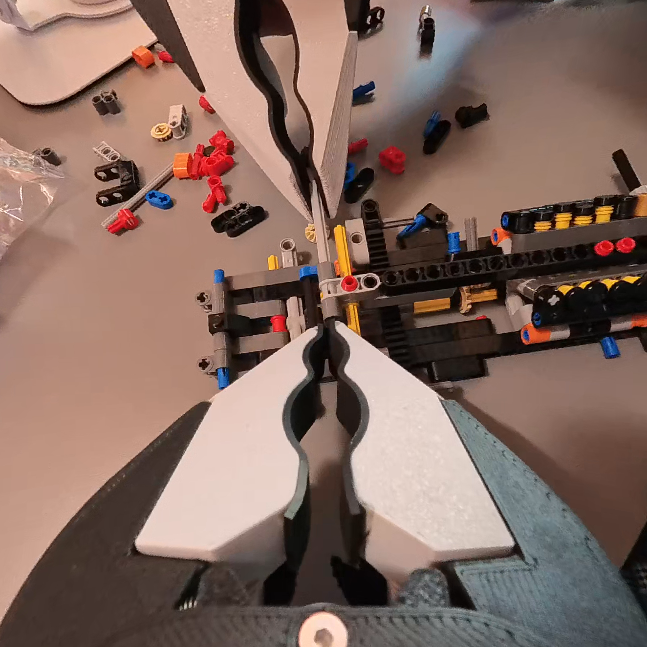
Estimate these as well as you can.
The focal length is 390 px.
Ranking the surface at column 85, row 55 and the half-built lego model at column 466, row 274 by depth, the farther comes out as the surface at column 85, row 55.
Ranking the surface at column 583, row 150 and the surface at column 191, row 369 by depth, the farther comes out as the surface at column 583, row 150.
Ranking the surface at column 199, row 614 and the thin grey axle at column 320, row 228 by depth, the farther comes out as the thin grey axle at column 320, row 228.
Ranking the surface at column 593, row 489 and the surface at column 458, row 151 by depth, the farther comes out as the surface at column 458, row 151.
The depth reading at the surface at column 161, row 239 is 8.7 inches.
